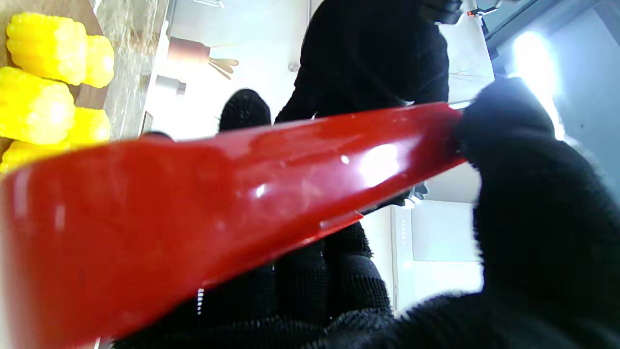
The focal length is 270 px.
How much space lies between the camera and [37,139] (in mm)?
177

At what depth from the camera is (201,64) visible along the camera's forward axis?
71.7 centimetres

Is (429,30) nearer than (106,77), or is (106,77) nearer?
(429,30)

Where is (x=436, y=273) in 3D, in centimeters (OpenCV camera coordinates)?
(39.9, 29.4, 77.6)

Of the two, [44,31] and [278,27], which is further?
[278,27]

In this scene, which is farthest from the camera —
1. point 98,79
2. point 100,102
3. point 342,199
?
point 100,102

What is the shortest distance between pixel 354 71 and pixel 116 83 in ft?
1.270

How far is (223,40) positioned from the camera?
0.760 meters

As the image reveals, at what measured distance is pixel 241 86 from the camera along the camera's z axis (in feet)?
2.424

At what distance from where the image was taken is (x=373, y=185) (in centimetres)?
7.8

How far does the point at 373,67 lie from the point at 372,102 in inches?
1.04

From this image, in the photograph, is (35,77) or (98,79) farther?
(98,79)

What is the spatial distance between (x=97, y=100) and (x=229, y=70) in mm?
470

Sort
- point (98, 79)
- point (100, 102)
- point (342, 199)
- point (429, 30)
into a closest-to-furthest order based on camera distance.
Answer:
point (342, 199), point (429, 30), point (98, 79), point (100, 102)

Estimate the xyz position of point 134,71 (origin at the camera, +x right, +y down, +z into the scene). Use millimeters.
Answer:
(-294, -180, 464)

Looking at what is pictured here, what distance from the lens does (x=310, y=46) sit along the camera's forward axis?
0.174m

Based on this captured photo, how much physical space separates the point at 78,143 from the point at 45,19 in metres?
0.102

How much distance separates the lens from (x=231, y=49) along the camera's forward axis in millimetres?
760

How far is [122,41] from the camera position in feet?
1.274

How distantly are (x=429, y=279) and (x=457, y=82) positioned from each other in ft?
2.749

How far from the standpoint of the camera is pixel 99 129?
253mm

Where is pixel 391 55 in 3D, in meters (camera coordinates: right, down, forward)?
(0.053, -0.069, 0.155)
